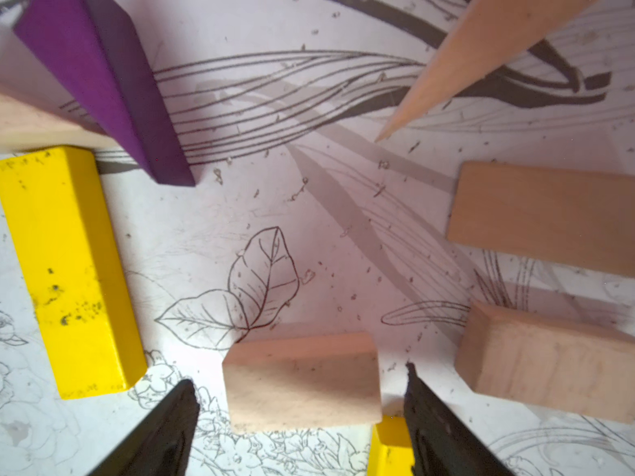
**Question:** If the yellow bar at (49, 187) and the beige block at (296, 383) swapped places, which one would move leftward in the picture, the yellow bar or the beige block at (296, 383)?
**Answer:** The beige block.

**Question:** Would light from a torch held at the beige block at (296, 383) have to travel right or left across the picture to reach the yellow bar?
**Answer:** Left.

